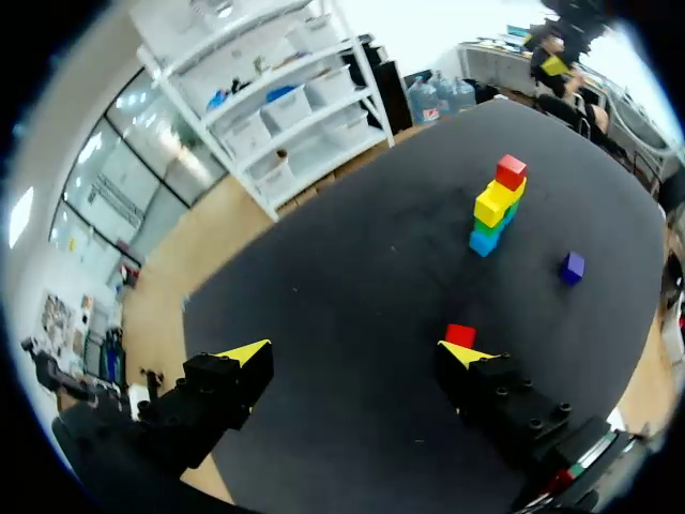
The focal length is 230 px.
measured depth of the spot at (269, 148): 1.225 meters
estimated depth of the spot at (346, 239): 0.378 meters
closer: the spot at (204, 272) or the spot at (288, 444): The spot at (288, 444)
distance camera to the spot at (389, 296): 0.303 meters
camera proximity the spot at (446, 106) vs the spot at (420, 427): The spot at (420, 427)
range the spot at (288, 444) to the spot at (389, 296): 0.261 meters
